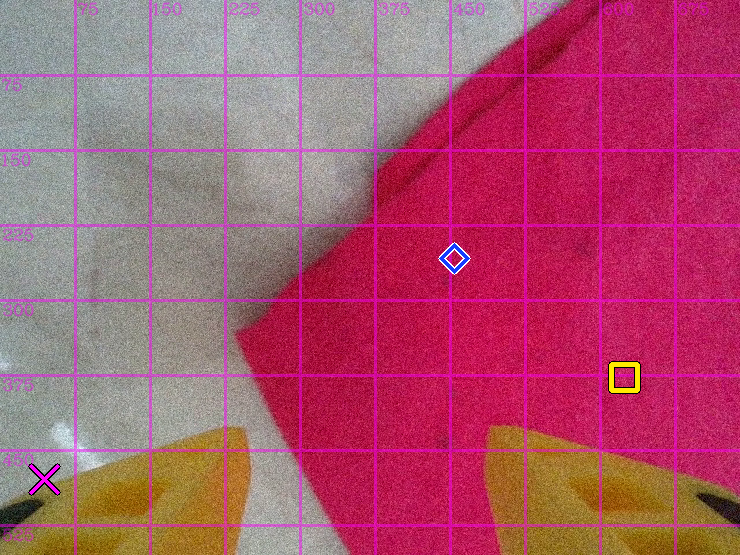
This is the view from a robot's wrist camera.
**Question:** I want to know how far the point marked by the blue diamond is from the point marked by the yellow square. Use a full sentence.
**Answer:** The segment joining the point marked by the blue diamond and the point marked by the yellow square has a length of 10.3 centimeters.

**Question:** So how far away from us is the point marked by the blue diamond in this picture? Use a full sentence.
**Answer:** The point marked by the blue diamond is at a depth of 14.4 centimeters.

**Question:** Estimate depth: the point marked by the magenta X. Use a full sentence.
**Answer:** Relative to the camera, the point marked by the magenta X sits at a depth of 11.6 centimeters.

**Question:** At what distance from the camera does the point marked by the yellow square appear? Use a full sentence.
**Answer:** The distance from the camera to the point marked by the yellow square comes out to 18.7 centimeters.

